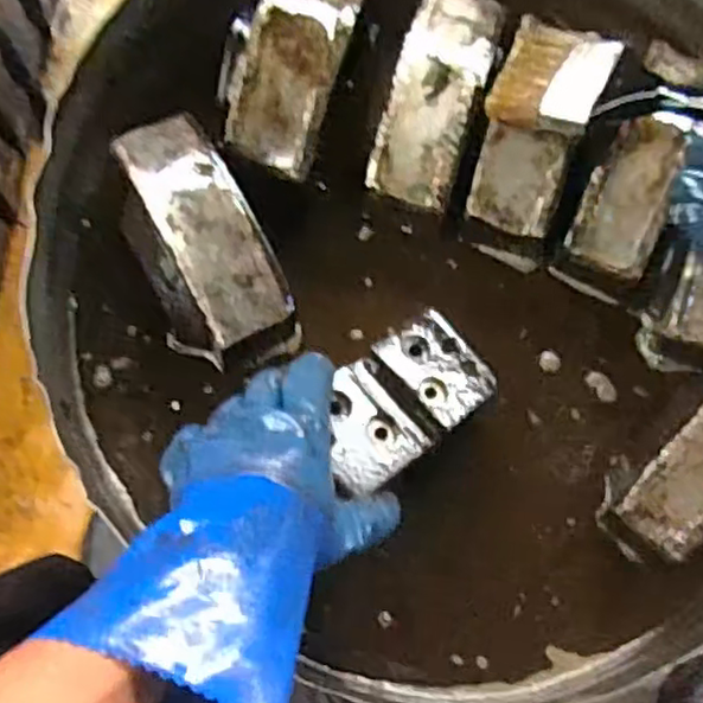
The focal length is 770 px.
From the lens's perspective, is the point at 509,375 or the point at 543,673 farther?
the point at 509,375

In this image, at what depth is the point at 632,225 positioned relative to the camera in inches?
21.89

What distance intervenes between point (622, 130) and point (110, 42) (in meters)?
0.349

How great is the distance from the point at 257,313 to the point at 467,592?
24.8cm

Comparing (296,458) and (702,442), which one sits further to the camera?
(702,442)

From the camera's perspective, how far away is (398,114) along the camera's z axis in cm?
57.5

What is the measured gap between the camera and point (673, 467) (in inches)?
19.21

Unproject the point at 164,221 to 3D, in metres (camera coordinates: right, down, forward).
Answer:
(-0.118, -0.077, 0.541)

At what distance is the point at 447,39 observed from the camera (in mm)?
591

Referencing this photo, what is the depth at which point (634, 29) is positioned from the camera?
2.155ft

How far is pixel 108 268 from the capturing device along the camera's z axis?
0.612 m

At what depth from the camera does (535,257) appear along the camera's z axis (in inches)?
23.55

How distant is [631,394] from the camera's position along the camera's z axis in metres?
0.579

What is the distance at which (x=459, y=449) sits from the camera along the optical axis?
575 millimetres

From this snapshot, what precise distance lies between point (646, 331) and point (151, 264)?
36.5cm

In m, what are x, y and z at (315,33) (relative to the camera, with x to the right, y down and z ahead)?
(-0.020, -0.204, 0.583)

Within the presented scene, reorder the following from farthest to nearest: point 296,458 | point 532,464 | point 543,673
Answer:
point 532,464 → point 543,673 → point 296,458

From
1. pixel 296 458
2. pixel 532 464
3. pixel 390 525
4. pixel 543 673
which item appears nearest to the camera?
pixel 296 458

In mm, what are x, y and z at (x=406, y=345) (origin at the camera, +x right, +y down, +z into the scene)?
(39, 0, 527)

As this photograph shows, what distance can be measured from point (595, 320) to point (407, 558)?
0.233 metres

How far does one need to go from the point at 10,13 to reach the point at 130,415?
613 mm

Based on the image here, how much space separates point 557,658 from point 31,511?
0.662 meters

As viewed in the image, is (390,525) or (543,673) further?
(543,673)
